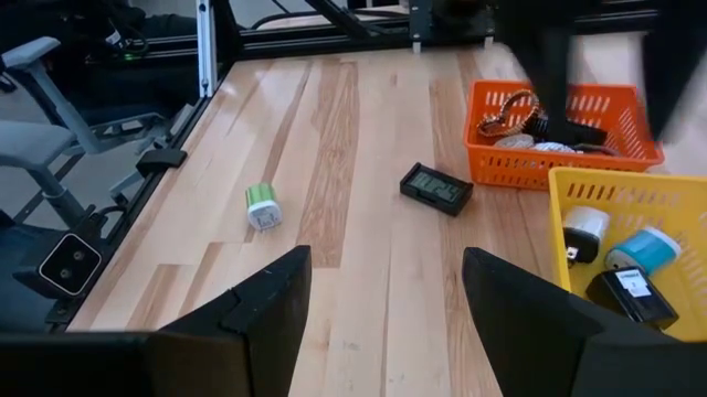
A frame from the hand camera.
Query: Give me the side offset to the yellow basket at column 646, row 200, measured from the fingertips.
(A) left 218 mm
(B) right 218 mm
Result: B
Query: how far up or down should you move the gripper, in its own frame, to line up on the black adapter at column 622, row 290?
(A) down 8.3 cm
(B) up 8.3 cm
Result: A
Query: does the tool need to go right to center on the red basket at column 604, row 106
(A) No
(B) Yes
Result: B
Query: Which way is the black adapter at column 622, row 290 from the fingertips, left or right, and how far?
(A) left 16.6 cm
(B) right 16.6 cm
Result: B
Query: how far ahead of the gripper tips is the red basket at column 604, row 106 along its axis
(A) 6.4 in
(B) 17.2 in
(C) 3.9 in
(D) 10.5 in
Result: D
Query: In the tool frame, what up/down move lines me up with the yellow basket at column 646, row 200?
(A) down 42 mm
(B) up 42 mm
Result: A
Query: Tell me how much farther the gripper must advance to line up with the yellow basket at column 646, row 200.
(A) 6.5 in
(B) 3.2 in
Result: A
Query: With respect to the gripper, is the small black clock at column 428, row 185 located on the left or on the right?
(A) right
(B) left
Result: A
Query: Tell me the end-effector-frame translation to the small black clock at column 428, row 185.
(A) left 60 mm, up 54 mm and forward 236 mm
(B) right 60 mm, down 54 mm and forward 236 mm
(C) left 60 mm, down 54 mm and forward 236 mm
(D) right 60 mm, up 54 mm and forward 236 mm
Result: B
